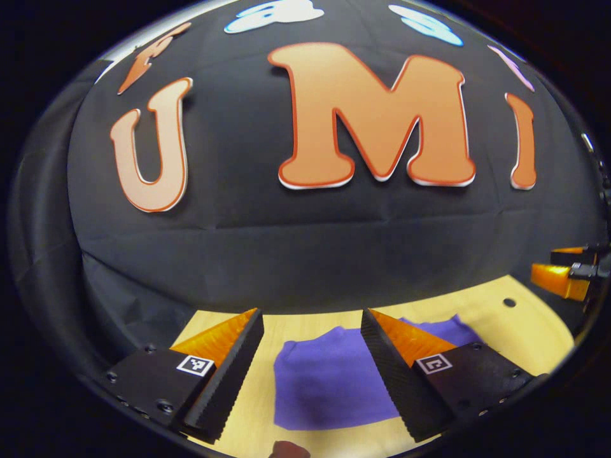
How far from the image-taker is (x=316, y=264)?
423mm

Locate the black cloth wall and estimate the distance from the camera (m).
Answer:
(310, 242), 0.392 m

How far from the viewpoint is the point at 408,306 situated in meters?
0.49

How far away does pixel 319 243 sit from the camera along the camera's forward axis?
393 millimetres

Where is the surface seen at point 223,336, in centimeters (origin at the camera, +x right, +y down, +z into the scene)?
(-4.6, 6.8, 9.3)

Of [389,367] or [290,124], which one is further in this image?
[290,124]

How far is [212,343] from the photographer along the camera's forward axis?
0.08 m

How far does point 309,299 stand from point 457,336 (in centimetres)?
41.4

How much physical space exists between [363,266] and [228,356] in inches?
14.93

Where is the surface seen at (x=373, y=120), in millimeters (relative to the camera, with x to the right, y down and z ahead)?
(99, -184, 251)

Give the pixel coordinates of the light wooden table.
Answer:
[514,331]

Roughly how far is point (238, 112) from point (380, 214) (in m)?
0.32

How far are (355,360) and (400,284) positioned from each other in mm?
230

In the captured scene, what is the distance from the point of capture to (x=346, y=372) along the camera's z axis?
0.32 metres

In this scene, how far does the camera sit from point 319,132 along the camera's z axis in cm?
27.3

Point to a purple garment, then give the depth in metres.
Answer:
(322,381), 0.298 metres

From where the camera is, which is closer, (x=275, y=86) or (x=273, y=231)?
(x=275, y=86)

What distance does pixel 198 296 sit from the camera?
49.5 centimetres

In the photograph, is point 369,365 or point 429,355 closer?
point 429,355

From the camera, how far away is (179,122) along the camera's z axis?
0.26 m
